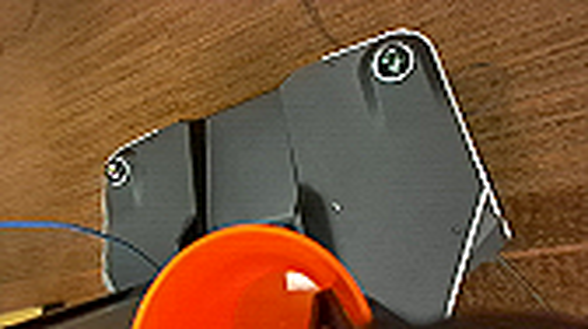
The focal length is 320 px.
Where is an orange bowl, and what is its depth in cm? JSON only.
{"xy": [236, 271], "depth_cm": 15.2}
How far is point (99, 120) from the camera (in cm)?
94.5
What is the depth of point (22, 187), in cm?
105.7
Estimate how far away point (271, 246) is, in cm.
13.6
